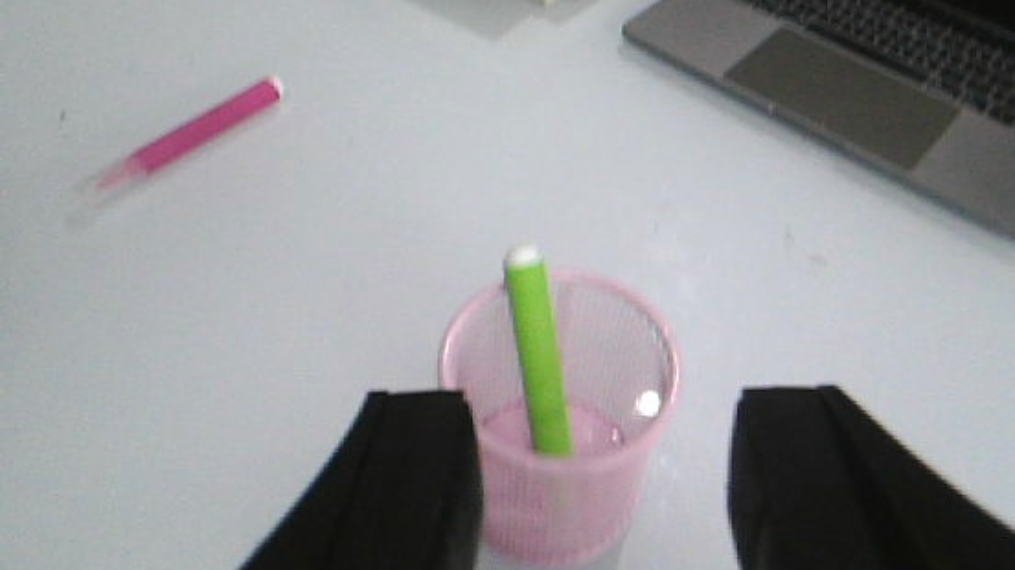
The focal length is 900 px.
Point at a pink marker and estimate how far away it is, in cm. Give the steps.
Position in the image: (263, 94)
Opposite edges: (92, 189), (282, 84)
Size in the image = sqrt((282 - 92)^2 + (189 - 84)^2) = 217 px
Physical size ≈ 12.0 cm
Depth = focal length * physical size / size in the image = 900 * 12.0 / 217 = 49.8 cm
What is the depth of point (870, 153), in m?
0.56
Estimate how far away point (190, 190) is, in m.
0.51
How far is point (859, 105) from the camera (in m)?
0.59
